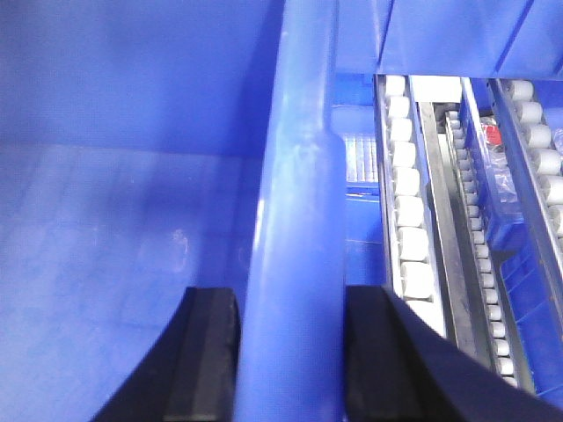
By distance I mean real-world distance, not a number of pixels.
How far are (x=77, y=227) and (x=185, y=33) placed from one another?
0.500 ft

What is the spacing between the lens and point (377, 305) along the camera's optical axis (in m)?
0.100

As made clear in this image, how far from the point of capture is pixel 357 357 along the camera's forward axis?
0.086 metres

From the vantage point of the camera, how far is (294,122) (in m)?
0.118

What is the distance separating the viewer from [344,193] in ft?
0.355

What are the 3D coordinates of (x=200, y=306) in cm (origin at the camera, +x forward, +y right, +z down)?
(10.0, -1.9, 2.5)

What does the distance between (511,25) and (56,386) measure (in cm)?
49.3

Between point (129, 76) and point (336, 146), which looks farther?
point (129, 76)

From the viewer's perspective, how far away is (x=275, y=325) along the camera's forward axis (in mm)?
90

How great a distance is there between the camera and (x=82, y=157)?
1.031 ft

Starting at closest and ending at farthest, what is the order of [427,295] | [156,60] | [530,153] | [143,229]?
[156,60] < [143,229] < [427,295] < [530,153]

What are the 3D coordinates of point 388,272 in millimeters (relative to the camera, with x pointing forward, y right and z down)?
(400, 99, 69)

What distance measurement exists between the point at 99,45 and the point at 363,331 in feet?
0.689

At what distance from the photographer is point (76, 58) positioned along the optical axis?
24.0cm

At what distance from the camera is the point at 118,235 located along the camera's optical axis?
28.9 cm

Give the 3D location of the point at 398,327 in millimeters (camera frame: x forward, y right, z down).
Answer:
(91, 25, 27)

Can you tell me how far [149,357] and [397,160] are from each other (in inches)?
15.50

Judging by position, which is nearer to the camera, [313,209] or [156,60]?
[313,209]

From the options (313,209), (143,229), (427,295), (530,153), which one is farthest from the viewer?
(530,153)

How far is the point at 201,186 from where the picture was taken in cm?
30.6

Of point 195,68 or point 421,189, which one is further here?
point 421,189

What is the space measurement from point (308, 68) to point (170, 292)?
186mm

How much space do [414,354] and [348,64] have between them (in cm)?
45.3
